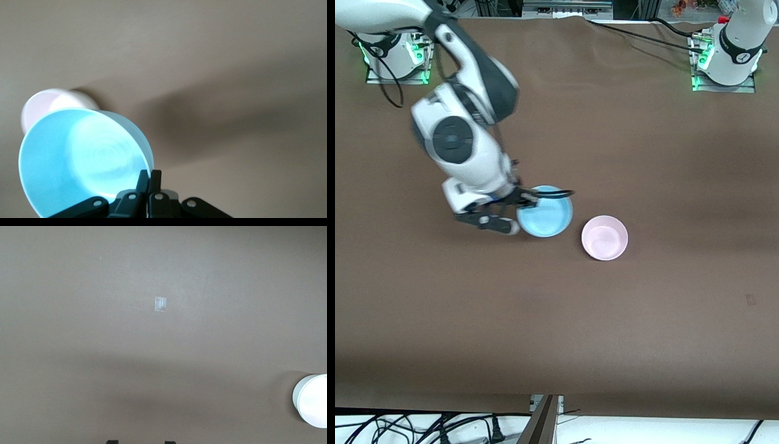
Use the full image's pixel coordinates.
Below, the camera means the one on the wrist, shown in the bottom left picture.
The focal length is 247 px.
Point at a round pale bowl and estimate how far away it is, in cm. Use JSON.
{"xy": [324, 400], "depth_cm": 55.4}
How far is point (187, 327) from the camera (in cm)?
54.7
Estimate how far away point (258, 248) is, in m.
0.517
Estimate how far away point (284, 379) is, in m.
0.561
